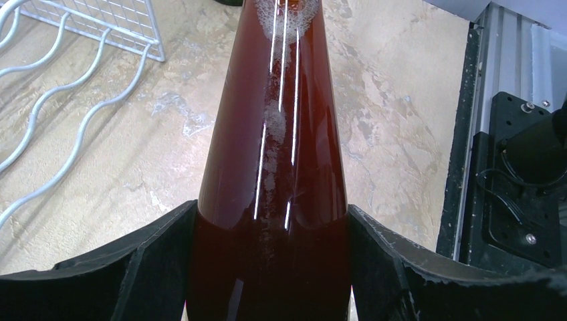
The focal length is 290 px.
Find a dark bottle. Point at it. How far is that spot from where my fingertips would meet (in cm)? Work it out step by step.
Where the fingertips would meet: at (272, 209), depth: about 14.8 cm
Dark bottle: at (268, 270), depth: about 10.1 cm
Forward = object depth - fingertip depth = 10.1 - 14.8 = -4.7 cm
Right of the fingertips: about 0.1 cm
Down from the fingertips: about 1.3 cm
Total distance = sqrt(forward^2 + right^2 + down^2) = sqrt((-4.7)^2 + 0.1^2 + 1.3^2) = 4.9 cm
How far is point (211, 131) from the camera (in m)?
0.269
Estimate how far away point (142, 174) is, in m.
0.239
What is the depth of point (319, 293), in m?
0.105
